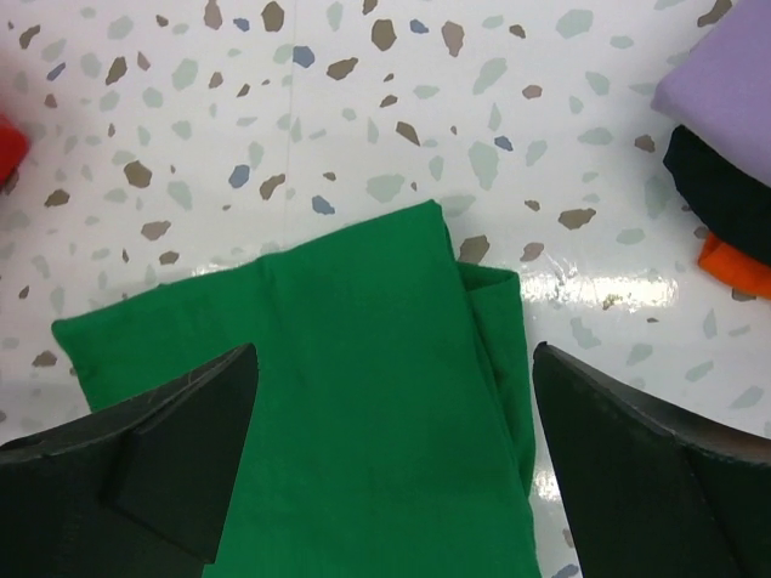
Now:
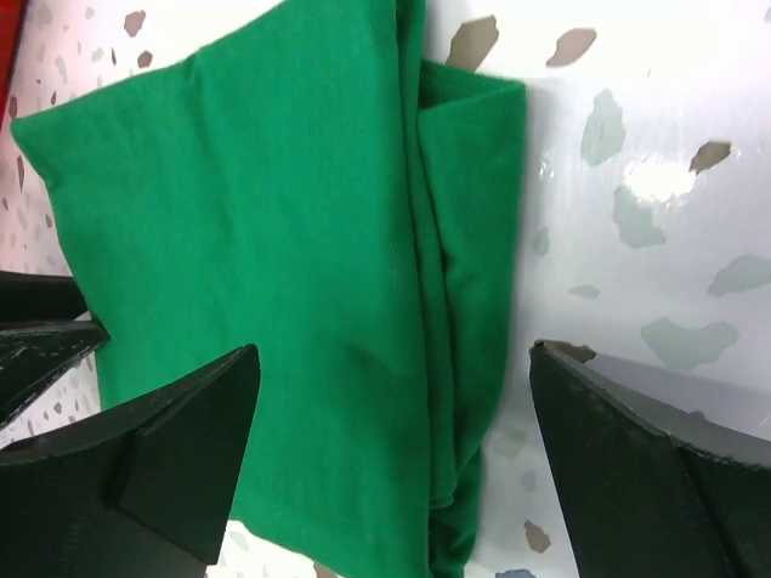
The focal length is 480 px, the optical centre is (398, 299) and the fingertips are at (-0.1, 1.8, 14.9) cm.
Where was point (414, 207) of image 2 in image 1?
[478, 348]
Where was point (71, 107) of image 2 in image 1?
[128, 305]
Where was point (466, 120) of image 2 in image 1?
[498, 295]
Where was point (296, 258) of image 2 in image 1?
[380, 397]
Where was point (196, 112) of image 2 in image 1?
[270, 302]
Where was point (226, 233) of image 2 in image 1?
[303, 386]
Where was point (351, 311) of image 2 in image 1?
[440, 420]
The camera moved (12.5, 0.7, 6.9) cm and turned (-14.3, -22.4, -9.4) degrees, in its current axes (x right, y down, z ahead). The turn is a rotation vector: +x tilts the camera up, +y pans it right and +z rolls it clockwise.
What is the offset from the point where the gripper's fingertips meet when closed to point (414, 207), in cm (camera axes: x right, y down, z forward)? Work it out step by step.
In image 1: (478, 348)
Lens distortion: small
Corrected for the turn = (478, 348) rotated by (14.3, 22.4, 9.4) degrees = (696, 257)
Parallax in x = 696 − 414 = 282 px
Pixels from centre = 696 − 398 = 298 px
Depth = (focal length × move right − pixels from centre × move ahead) ÷ parallax = (480 × 12.5 − 298 × 6.9) ÷ 282 = (6000 − 2056.2) ÷ 282 = 3943.8 ÷ 282 = 14.0 cm
Right of the camera = (x − centre x) × depth ÷ focal length = (414 − 398) × 14.0 ÷ 480 = 0.5 cm
Down from the camera = (y − centre y) × depth ÷ focal length = (207 − 299) × 14.0 ÷ 480 = -2.7 cm
From the fingertips = (right, down, depth) − fingertips = (0.5, -2.7, 14.0) − (-0.1, 1.8, 14.9) = (0.6, -4.5, -0.9) cm
Between the fingers? no
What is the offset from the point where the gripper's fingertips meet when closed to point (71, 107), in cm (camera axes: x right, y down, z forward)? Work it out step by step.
In image 1: (128, 305)
Lens distortion: small
Corrected for the turn = (128, 305) rotated by (14.3, 22.4, 9.4) degrees = (346, 163)
Parallax in x = 346 − 71 = 275 px
Pixels from centre = 346 − 398 = -52 px
Depth = (focal length × move right − pixels from centre × move ahead) ÷ parallax = (480 × 12.5 − (-52) × 6.9) ÷ 275 = (6000 − (-358.8)) ÷ 275 = 6358.8 ÷ 275 = 23.1 cm
Right of the camera ≈ -16.0 cm
Down from the camera ≈ -9.4 cm
From the fingertips = (right, down, depth) − fingertips = (-16.0, -9.4, 23.1) − (-0.1, 1.8, 14.9) = (-15.9, -11.2, 8.2) cm
Between the fingers? no
